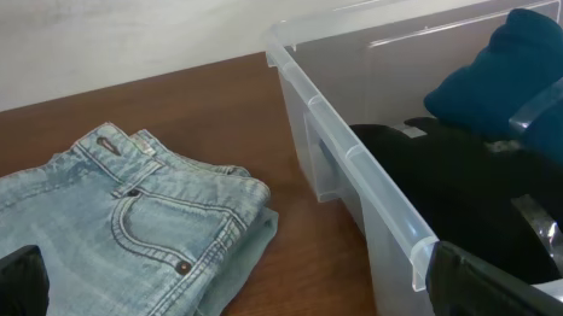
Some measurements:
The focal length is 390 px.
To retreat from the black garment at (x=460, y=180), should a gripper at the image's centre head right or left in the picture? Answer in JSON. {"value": "left"}
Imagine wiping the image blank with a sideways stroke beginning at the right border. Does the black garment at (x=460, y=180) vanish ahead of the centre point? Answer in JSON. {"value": "yes"}
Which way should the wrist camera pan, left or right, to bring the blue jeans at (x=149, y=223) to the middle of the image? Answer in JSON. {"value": "left"}
